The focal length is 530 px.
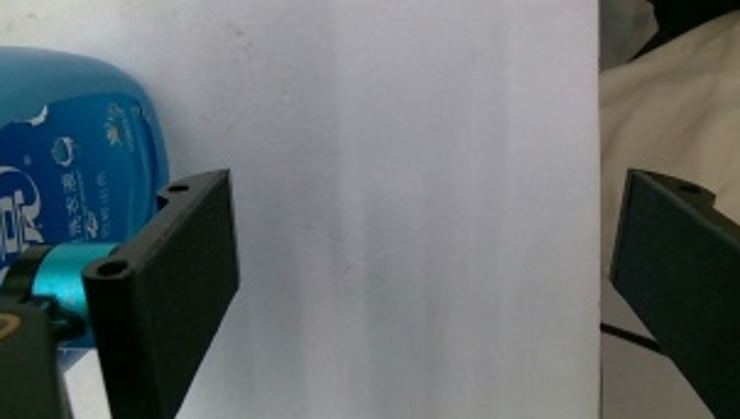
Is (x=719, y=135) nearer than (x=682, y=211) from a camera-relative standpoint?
No

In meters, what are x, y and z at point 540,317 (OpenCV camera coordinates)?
(0.062, 0.039, 0.194)

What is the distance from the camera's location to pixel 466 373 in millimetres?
200

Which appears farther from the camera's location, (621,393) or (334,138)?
(621,393)

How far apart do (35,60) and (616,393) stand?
955 mm

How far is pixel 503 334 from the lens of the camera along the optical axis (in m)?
0.196

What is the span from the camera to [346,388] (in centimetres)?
20.3

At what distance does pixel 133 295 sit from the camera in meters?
0.071

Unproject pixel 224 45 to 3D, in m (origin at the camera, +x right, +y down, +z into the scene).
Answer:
(-0.048, -0.054, 0.174)

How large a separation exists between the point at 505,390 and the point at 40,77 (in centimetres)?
18.0

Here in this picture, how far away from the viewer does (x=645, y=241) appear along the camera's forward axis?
10.0 centimetres

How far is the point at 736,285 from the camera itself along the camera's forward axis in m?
0.075

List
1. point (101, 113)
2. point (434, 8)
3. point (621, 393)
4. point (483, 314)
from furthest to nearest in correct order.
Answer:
point (621, 393) > point (483, 314) > point (434, 8) > point (101, 113)

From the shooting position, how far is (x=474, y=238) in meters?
0.187

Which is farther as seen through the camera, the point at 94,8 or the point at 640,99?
the point at 640,99

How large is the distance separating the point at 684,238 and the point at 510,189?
9.7 centimetres

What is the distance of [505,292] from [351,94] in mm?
89

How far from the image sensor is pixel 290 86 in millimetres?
176

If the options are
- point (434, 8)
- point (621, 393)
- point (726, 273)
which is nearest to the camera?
point (726, 273)

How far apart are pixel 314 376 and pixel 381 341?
29 mm

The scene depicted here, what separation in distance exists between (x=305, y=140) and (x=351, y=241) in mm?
39

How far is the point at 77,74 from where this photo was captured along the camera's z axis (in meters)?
0.140

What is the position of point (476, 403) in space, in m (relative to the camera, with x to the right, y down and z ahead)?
(0.041, 0.073, 0.203)
